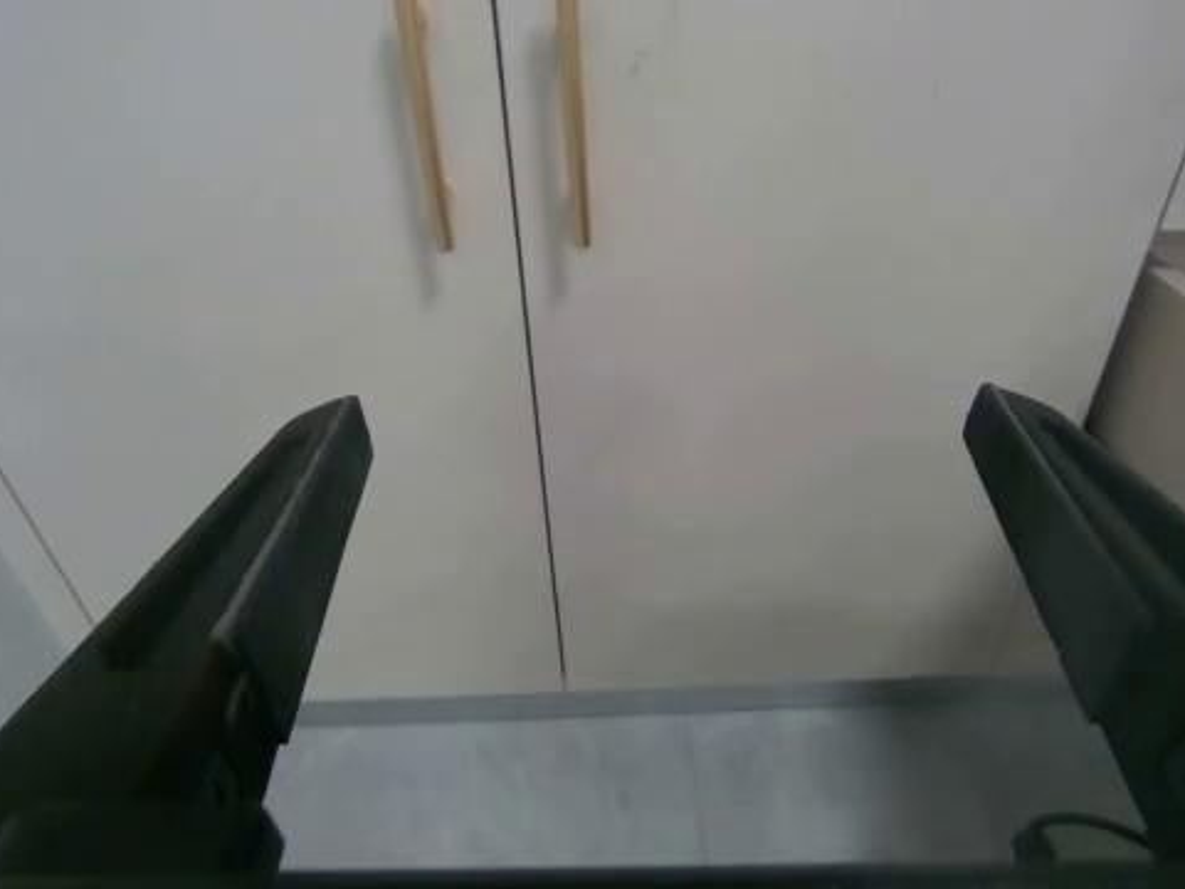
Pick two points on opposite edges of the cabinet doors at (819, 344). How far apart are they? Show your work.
Actual size ≈ 39.8 cm
Edge pixels: (534, 344), (1109, 344)
Size in the image = 1109 - 534 = 575 px
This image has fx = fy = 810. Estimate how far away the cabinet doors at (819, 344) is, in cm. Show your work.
Distance = focal length · actual size / size in the image = 810 · 39.8 / 575 = 56.1 cm
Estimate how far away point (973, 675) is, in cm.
76.4
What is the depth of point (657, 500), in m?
0.628
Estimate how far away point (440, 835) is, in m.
0.767
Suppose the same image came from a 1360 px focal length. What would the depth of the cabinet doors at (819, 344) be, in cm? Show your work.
Distance = focal length · actual size / size in the image = 1360 · 39.8 / 575 = 94.1 cm
